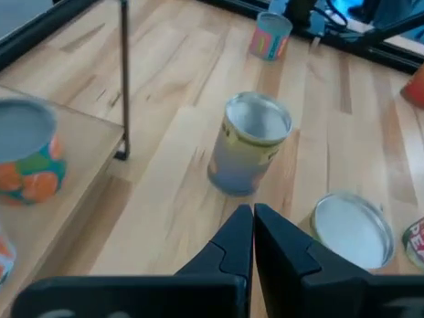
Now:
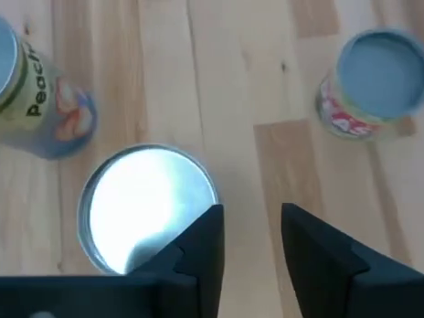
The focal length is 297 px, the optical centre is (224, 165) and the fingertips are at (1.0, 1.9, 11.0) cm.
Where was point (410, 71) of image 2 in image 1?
out of view
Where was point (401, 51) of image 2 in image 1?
out of view
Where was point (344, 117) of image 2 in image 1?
out of view
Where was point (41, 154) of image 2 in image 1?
[226, 187]
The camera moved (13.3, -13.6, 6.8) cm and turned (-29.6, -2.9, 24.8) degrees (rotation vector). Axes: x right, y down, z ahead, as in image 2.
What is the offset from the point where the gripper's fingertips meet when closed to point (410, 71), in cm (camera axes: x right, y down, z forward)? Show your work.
In image 1: out of view, so can't triangulate
Depth: about 20.2 cm
Right of the camera: about 12.8 cm
Down from the camera: about -6.5 cm
Offset = (right, down, depth) - fingertips = (12.8, -6.5, 20.2) - (1.0, 1.9, 11.0) = (11.8, -8.4, 9.2) cm
Would closing now pinch that exact spot? no
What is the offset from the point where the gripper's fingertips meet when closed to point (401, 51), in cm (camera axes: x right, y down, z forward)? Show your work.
In image 1: out of view, so can't triangulate
Depth: about 20.4 cm
Right of the camera: about 12.3 cm
Down from the camera: about -8.0 cm
Offset = (right, down, depth) - fingertips = (12.3, -8.0, 20.4) - (1.0, 1.9, 11.0) = (11.3, -9.9, 9.4) cm
Would closing now pinch that exact spot? no
